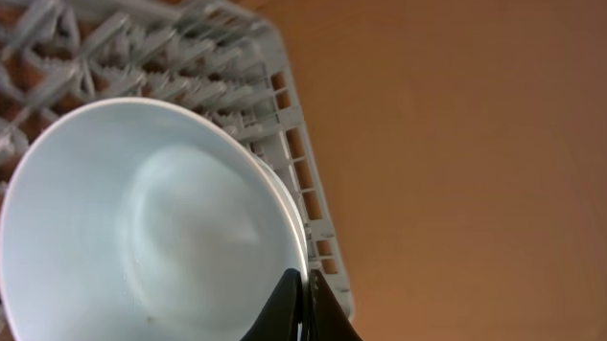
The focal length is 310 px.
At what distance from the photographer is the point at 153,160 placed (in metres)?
0.132

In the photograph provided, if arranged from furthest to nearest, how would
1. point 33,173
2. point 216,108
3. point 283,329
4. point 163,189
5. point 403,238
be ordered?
point 403,238, point 216,108, point 163,189, point 33,173, point 283,329

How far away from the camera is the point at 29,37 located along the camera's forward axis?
24.8 centimetres

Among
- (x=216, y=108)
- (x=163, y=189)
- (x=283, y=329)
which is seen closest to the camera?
(x=283, y=329)

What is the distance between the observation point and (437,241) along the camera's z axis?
44.6 cm

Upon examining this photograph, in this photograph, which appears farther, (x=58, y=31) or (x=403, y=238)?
(x=403, y=238)

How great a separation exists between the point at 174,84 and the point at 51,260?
274mm

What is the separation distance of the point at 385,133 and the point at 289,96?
160 millimetres

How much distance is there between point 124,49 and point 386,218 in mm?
401

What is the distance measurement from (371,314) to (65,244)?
47.3 cm

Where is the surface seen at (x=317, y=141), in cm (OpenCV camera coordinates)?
(2.3, -4.7, 50.2)

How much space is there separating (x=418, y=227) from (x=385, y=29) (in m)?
0.297

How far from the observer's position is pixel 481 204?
418 mm

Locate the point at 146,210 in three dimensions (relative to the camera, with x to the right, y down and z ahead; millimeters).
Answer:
(-72, 18, 141)

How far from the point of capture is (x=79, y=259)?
12.8cm

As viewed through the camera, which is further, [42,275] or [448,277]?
[448,277]

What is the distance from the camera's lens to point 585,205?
0.375 m

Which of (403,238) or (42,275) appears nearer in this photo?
(42,275)

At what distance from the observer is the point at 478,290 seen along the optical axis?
435mm

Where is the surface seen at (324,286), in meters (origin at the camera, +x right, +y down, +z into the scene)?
(0.005, 0.029, 0.078)

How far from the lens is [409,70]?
44.8 centimetres

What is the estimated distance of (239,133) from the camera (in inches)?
17.38

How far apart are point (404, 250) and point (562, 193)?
0.688ft
